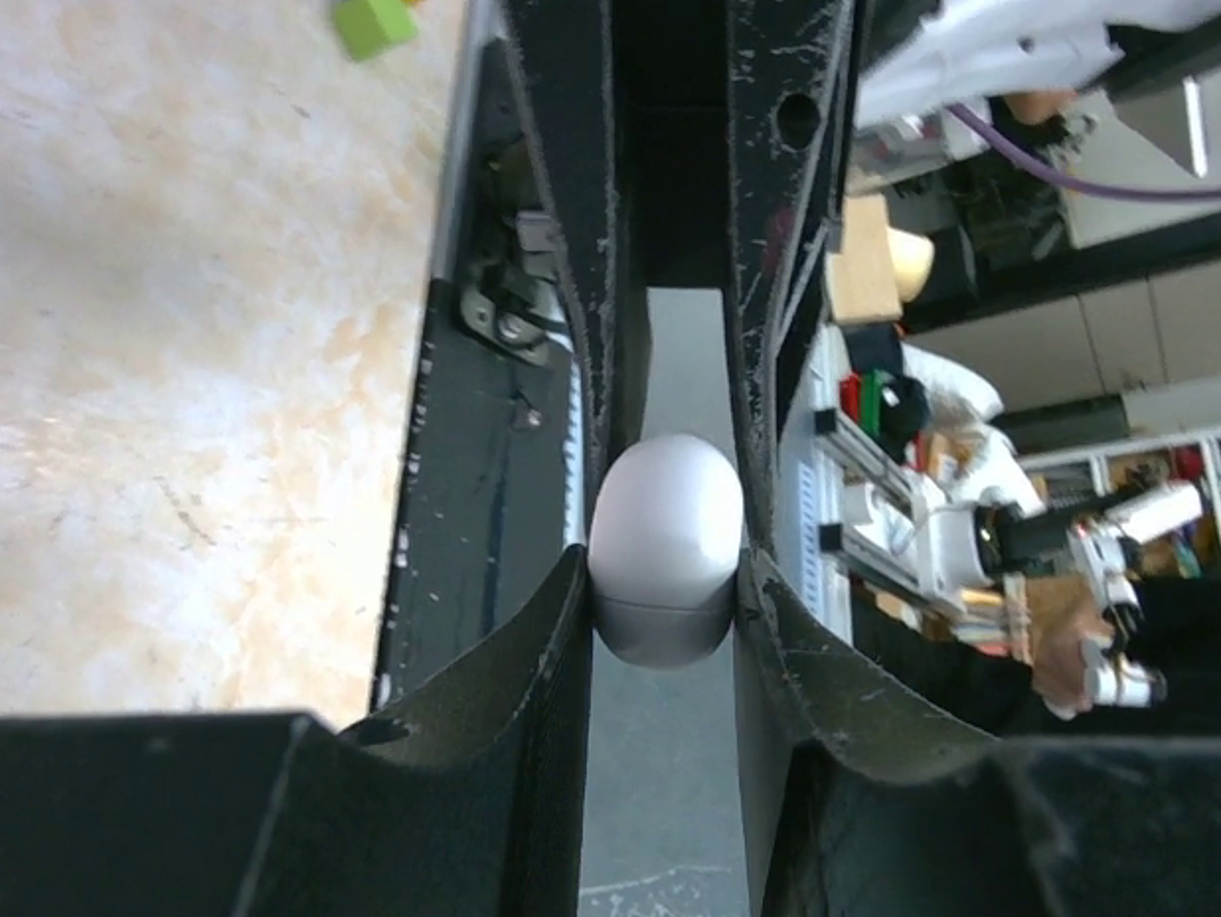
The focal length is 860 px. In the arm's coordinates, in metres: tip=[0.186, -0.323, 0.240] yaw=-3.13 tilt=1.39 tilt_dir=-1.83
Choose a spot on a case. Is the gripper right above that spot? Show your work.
Case: pixel (666, 550)
Where the gripper would land: (69, 671)
Gap right in the image ≈ -0.021 m, after correcting for the viewing angle (in raw pixels, the point is right of the landing spot)
Gap up in the image ≈ -0.004 m
Image right, in the arm's axes = (cos(yaw), sin(yaw)) = (cos(-3.13), sin(-3.13)) = (-1.000, -0.012)
Image up, in the arm's axes = (-sin(yaw), cos(yaw)) = (0.012, -1.000)
Move = gap right × image right + gap up × image up = -0.021 × (-1.000, -0.012) + (-0.004) × (0.012, -1.000) = (0.021, 0.004) m
Goal = tip + move = (0.186, -0.323) + (0.021, 0.004) = (0.207, -0.319) m
Length of the move = √(0.021² + 0.004²) = 0.021 m
Lined up (within 0.02 m)? 0.021 ≥ 0.02, so no
